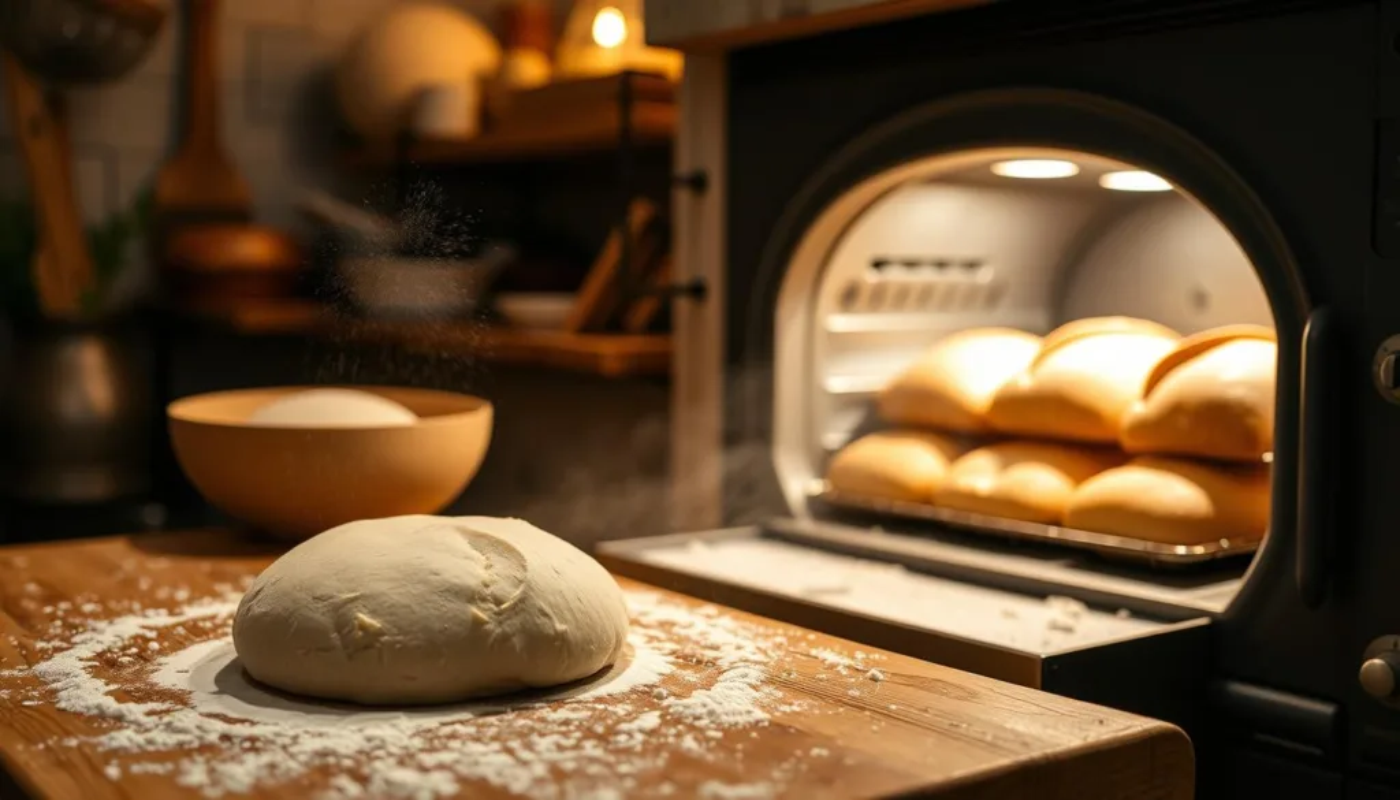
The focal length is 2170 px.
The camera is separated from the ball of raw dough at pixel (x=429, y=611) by 1.24 m.
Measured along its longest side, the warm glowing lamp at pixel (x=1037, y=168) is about 0.07 m.
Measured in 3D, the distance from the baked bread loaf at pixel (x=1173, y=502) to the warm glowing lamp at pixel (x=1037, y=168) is 0.36 m.
